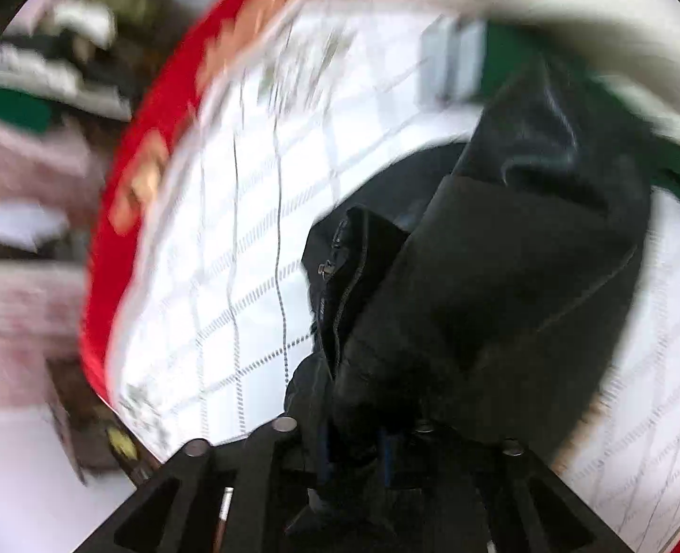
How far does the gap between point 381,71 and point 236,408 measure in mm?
315

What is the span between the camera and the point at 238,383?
22.3 centimetres

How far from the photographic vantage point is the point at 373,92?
0.203 m

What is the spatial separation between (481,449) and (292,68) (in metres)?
0.336

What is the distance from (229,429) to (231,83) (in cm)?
38.1

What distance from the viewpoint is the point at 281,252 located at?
0.716 feet

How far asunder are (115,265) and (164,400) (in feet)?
0.745

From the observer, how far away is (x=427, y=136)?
0.180m

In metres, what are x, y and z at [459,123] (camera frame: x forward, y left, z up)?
(0.171, -0.082, 0.109)

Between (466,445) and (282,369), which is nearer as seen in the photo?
(466,445)

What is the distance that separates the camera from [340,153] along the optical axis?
20.7 cm

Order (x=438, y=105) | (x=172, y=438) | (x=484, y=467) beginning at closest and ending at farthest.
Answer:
(x=484, y=467) < (x=438, y=105) < (x=172, y=438)

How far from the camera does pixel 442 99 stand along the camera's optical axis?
6.99 inches

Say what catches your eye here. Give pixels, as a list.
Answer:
- zip [324,269]
- green garment [511,57]

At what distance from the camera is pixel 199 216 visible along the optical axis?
0.888ft

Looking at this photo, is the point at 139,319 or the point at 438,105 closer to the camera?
the point at 438,105

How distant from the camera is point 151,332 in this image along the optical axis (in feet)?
0.948

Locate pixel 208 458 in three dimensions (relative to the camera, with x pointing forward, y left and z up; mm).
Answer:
(61, 37, -48)
